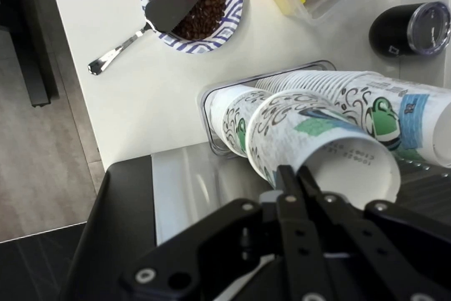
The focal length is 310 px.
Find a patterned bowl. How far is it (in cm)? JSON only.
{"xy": [198, 46], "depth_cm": 47.2}
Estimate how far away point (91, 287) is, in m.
0.237
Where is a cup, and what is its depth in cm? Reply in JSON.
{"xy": [427, 120], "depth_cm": 23.9}
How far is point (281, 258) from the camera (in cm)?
9.0
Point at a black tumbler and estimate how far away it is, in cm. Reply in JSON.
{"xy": [410, 28], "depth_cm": 48.1}
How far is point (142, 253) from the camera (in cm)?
26.9
